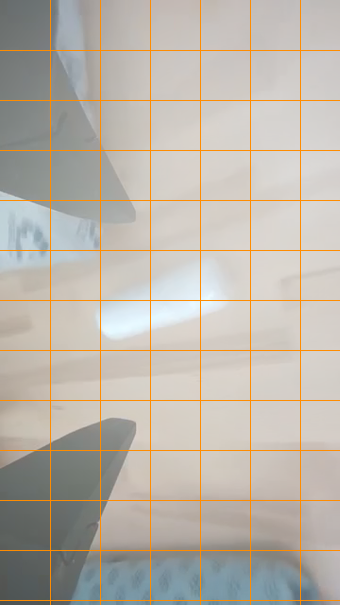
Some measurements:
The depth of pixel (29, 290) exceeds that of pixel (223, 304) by 7.7 centimeters.
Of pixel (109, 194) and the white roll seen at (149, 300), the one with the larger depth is the white roll seen at (149, 300).
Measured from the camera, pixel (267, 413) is 16.6 centimeters away.
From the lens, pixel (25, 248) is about 15.5 centimeters away.
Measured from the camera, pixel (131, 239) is 18.8 centimeters away.
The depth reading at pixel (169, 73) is 16.3 centimeters.
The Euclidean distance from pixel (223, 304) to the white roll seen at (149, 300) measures 3.9 centimeters.
